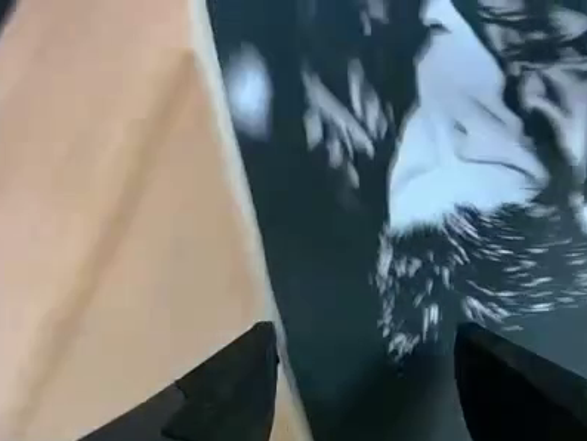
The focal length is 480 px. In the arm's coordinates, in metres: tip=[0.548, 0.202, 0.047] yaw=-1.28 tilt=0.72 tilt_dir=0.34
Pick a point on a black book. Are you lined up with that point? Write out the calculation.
Black book: at (513, 268)
Where the gripper would land, going straight down: (376, 360)
Gap right in the picture ≈ 0.038 m
Gap up in the picture ≈ 0.024 m
Picture right, in the arm's axes = (cos(yaw), sin(yaw)) = (cos(-1.28), sin(-1.28)) = (0.287, -0.958)
Picture up, in the arm's axes = (-sin(yaw), cos(yaw)) = (0.958, 0.287)
Move = gap right × picture right + gap up × picture up = 0.038 × (0.287, -0.958) + 0.024 × (0.958, 0.287) = (0.034, -0.030) m
Goal = tip + move = (0.548, 0.202) + (0.034, -0.030) = (0.582, 0.172) m
Length of the move = √(0.034² + (-0.030)²) = 0.045 m
Lined up (within 0.02 m)? 0.045 ≥ 0.02, so no
